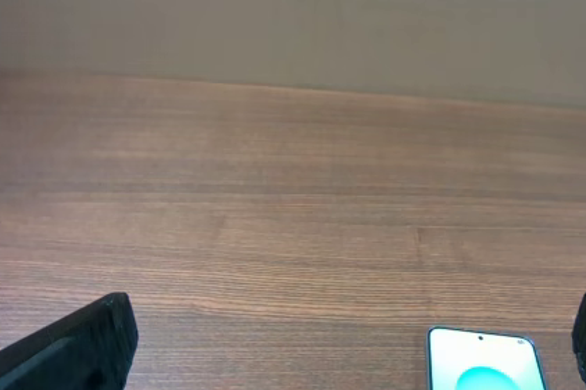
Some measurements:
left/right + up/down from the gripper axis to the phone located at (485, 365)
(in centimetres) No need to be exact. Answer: Aligning the claw with the phone located at (485, 365) in the end effector's frame takes 8 centimetres right and 16 centimetres down.
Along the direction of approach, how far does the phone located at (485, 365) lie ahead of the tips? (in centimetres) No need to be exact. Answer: Approx. 12 centimetres.
